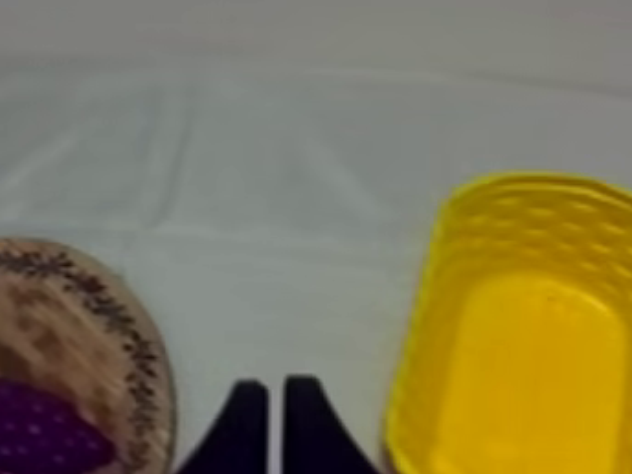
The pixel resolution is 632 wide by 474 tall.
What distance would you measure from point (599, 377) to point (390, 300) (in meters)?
0.16

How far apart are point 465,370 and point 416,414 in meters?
0.06

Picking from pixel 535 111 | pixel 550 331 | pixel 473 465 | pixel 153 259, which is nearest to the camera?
pixel 473 465

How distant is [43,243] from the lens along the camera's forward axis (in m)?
0.54

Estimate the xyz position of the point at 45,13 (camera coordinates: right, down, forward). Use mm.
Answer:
(-263, -218, 636)

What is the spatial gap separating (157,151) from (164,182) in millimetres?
36

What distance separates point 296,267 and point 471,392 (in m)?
0.16

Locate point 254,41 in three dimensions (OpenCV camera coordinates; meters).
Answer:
(-0.056, -0.178, 0.632)

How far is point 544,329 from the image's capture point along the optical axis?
18.91 inches

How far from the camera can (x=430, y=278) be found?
39.7 cm

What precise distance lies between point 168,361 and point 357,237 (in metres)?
0.17

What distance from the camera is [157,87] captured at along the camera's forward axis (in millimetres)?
636

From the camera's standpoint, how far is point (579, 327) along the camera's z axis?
478 millimetres

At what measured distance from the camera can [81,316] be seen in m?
0.50

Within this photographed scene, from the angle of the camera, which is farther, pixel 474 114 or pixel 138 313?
pixel 474 114

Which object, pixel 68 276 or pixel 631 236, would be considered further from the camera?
pixel 68 276

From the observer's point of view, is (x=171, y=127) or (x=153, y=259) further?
(x=171, y=127)

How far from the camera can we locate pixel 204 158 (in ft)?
1.92

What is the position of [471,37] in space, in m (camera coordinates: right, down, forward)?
(0.133, -0.170, 0.586)

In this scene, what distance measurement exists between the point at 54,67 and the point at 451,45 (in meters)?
0.38

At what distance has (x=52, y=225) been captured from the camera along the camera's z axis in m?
0.56

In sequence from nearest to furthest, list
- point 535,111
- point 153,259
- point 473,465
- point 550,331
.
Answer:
point 473,465, point 550,331, point 153,259, point 535,111

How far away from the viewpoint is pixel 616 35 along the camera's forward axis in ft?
1.81
